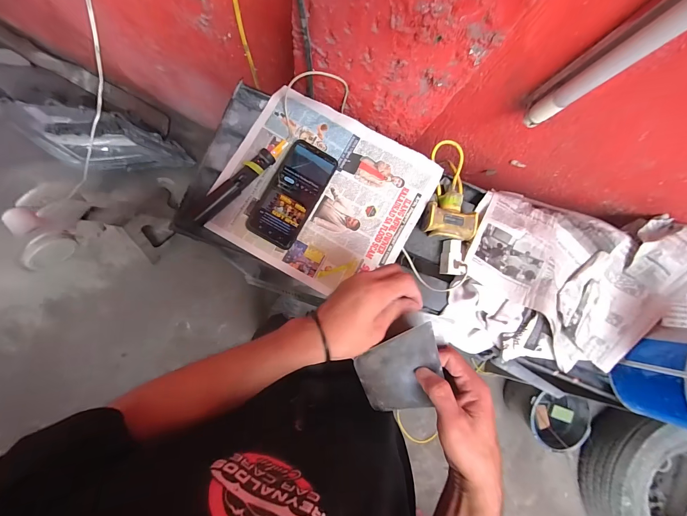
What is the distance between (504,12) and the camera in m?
0.30

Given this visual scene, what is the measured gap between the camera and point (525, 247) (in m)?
0.53

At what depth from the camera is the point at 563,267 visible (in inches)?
21.99

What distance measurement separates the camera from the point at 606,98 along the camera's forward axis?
41.6 cm

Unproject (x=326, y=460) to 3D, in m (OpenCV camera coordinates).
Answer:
(-0.023, 0.269, 0.409)

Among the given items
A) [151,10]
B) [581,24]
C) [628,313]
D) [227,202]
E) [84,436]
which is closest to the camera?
[84,436]

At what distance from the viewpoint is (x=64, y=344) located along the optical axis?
1249 millimetres

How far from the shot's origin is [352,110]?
570 mm

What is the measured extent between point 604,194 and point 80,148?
1.70 m

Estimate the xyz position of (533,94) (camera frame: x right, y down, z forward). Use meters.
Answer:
(0.280, -0.241, 0.453)

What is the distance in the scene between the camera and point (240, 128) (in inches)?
20.45

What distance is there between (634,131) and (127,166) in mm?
1584

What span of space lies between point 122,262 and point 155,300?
0.826 feet

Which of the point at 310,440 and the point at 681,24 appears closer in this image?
the point at 681,24

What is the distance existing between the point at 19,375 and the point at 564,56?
1.92 metres

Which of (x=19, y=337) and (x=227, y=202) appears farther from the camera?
(x=19, y=337)

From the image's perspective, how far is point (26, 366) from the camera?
123.0 cm

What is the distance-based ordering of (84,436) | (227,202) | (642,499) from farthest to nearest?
(642,499)
(227,202)
(84,436)

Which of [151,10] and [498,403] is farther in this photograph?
[498,403]

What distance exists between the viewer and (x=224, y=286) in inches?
52.14

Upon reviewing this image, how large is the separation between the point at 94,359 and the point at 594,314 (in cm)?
168.3

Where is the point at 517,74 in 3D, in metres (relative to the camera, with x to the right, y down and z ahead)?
(0.251, -0.265, 0.446)

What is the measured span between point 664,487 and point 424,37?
6.759 ft
